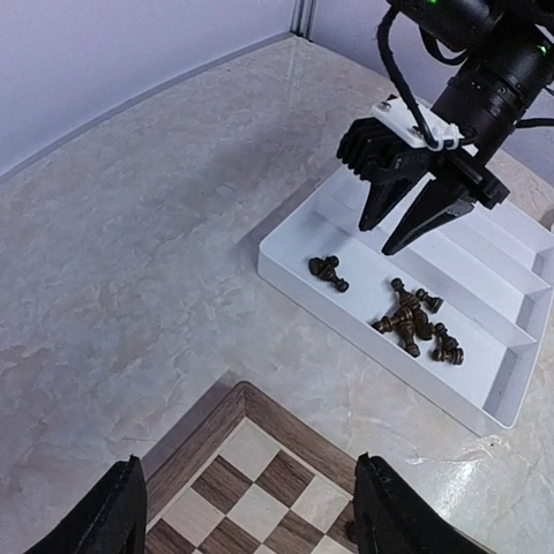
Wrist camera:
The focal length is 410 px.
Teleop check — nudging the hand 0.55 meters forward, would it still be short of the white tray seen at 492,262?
No.
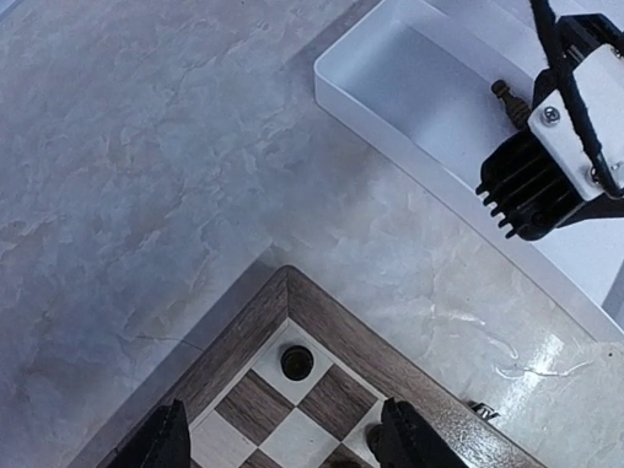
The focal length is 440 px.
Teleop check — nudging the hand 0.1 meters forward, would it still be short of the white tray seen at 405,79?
Yes.
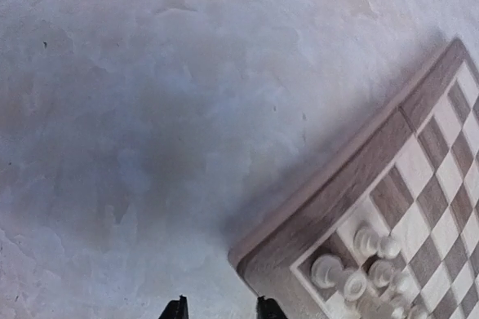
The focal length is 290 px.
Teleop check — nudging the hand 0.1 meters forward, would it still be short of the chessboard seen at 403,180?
No.
